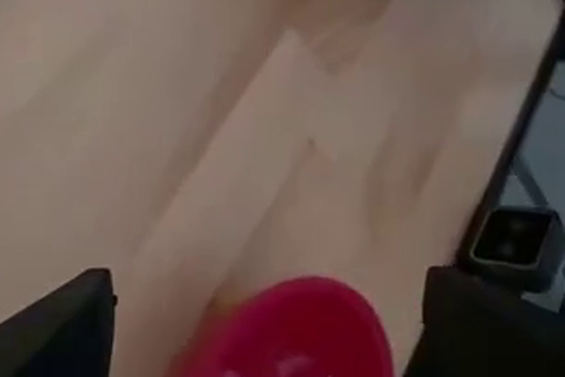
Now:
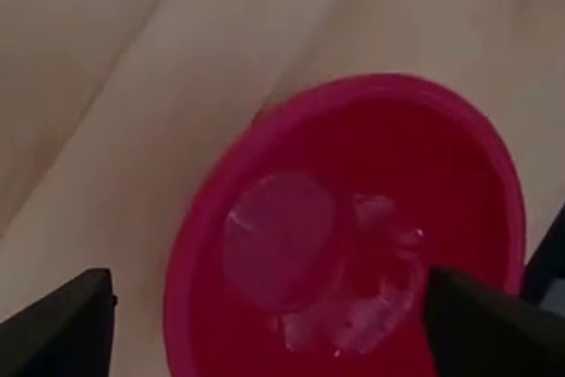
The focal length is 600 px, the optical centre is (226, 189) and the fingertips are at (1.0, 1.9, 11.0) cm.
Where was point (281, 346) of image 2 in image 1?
out of view
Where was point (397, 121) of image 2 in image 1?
[314, 303]
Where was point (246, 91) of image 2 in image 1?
[207, 280]
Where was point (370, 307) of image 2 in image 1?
out of view
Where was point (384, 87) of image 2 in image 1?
[308, 286]
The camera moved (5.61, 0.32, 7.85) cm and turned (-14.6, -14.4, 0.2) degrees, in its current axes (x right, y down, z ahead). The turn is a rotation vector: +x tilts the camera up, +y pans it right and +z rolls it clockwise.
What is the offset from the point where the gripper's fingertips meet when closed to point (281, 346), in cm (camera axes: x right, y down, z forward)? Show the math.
Match in image 1: out of view, so can't triangulate
Estimated depth ~ 20.3 cm
Right of the camera = (x - centre x) * depth / focal length = (281 - 226) * 20.3 / 600 = 1.9 cm
Down from the camera = (y - centre y) * depth / focal length = (346 - 189) * 20.3 / 600 = 5.3 cm
Offset = (right, down, depth) - fingertips = (1.9, 5.3, 20.3) - (1.0, 1.9, 11.0) = (0.9, 3.4, 9.3) cm
Between the fingers? no
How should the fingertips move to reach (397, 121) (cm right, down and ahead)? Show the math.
Match in image 1: (314, 303)
Lens distortion: small
Corrected for the turn = (314, 303) rotated by (14.6, 14.4, -0.2) degrees = (476, 150)
Parallax in x = 476 - 397 = 79 px
Pixels from centre = 476 - 226 = 250 px
Depth = (focal length * move right - pixels from centre * move ahead) / parallax = (600 * 5.61 - 250 * 7.85) / 79 = (3366 - 1962.5) / 79 = 1403.5 / 79 = 17.8 cm
Right of the camera = (x - centre x) * depth / focal length = (397 - 226) * 17.8 / 600 = 5.1 cm
Down from the camera = (y - centre y) * depth / focal length = (121 - 189) * 17.8 / 600 = -2.0 cm
Offset = (right, down, depth) - fingertips = (5.1, -2.0, 17.8) - (1.0, 1.9, 11.0) = (4.1, -3.9, 6.8) cm
Between the fingers? no
